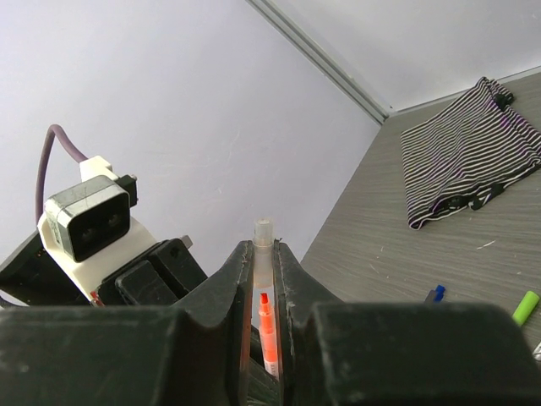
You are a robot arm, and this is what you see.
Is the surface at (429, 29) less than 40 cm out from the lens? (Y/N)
N.
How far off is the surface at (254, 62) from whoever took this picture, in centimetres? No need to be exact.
Its depth is about 82 cm.
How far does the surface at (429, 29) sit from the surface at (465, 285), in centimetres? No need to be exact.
My estimate is 49 cm.
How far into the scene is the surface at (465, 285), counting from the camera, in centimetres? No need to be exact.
43 cm, roughly.
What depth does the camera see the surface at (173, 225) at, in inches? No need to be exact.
Around 30 in.
